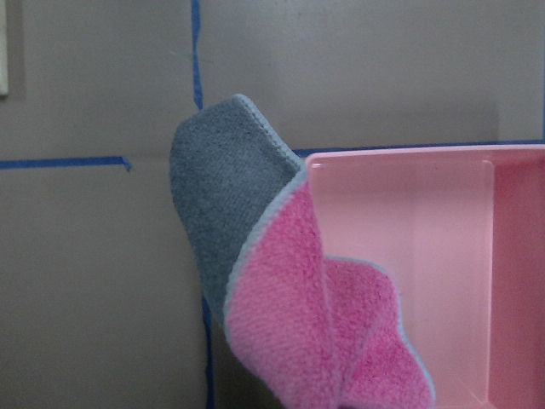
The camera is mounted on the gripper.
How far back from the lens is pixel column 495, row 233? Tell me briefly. Roughly 45.7 cm.
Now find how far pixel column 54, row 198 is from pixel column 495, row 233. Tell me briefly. About 50.9 cm.
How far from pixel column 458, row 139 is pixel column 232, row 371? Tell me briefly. roughly 38.2 cm
